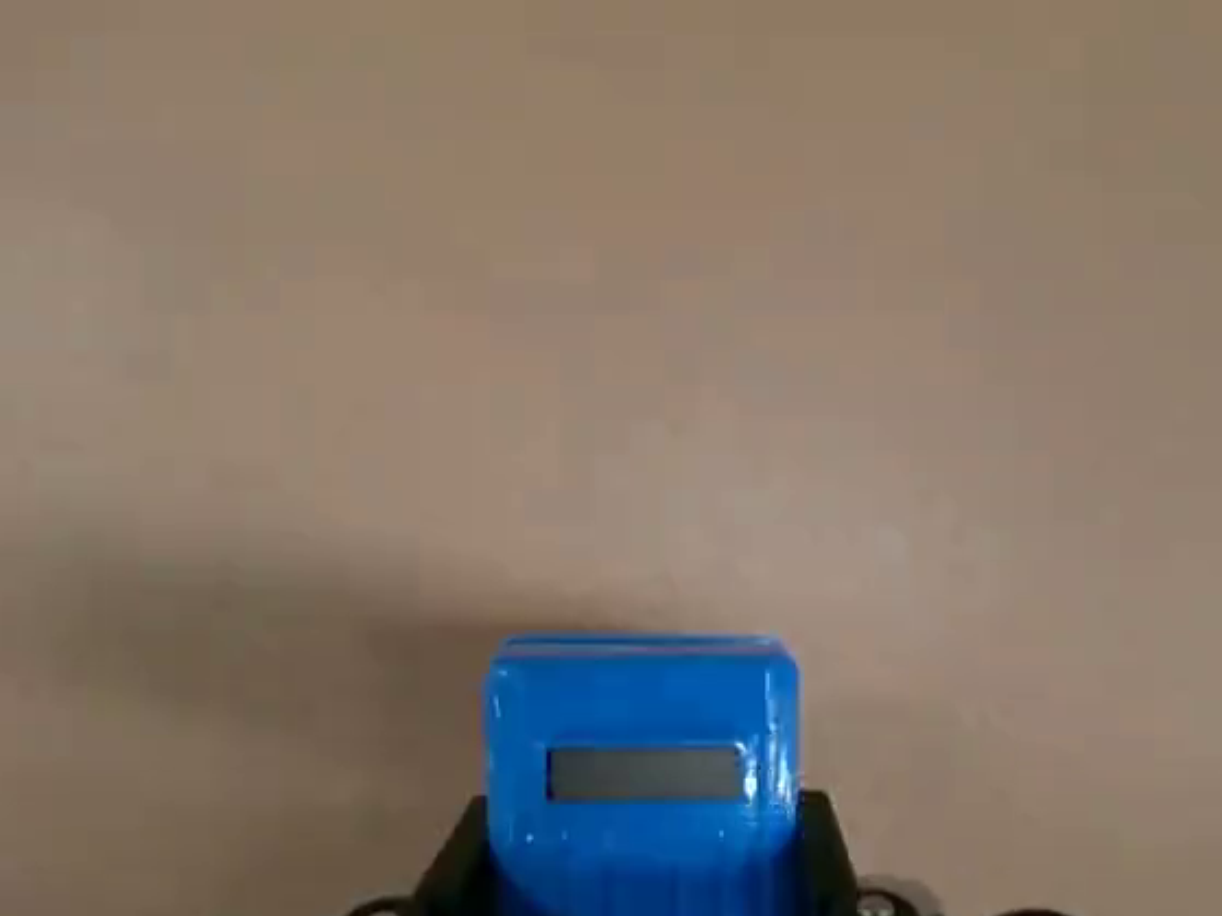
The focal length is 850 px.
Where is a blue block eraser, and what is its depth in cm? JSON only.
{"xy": [643, 770], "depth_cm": 13.3}
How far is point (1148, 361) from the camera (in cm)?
23.9
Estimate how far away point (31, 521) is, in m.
0.202
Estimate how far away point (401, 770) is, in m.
0.208
